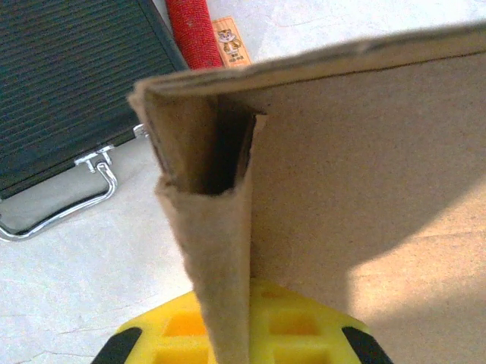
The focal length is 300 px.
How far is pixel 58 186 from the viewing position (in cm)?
26.9

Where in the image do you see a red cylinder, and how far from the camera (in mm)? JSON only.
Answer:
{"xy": [193, 31], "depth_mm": 276}

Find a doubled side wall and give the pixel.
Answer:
(217,251)

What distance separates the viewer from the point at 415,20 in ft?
1.271

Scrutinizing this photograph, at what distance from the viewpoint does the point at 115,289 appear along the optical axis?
0.903 feet

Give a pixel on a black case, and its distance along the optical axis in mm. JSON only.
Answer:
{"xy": [69, 84], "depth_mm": 219}

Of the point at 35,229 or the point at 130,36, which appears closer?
the point at 130,36

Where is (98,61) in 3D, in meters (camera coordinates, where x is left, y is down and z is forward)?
(0.107, -0.093, 0.226)

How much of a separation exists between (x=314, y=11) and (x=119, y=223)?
32.4 cm

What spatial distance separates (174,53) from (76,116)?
0.090m

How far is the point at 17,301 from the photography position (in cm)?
25.6

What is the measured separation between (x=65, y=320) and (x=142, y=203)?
0.123 metres

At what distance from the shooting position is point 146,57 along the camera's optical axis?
0.234 metres

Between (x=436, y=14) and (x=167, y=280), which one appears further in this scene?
(x=436, y=14)

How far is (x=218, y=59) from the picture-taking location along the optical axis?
287 mm

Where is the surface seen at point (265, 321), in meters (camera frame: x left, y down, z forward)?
(-0.006, 0.031, 0.067)

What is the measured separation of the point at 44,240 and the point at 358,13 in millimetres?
429

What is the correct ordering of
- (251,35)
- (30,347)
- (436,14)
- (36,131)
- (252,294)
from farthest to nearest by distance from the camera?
(436,14) > (251,35) > (30,347) > (36,131) > (252,294)

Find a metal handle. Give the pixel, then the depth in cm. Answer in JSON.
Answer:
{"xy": [99, 170], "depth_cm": 25.5}

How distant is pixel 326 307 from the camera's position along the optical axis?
72 millimetres

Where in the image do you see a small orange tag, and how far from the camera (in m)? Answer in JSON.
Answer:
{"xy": [229, 42], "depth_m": 0.308}

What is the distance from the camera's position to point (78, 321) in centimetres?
26.6
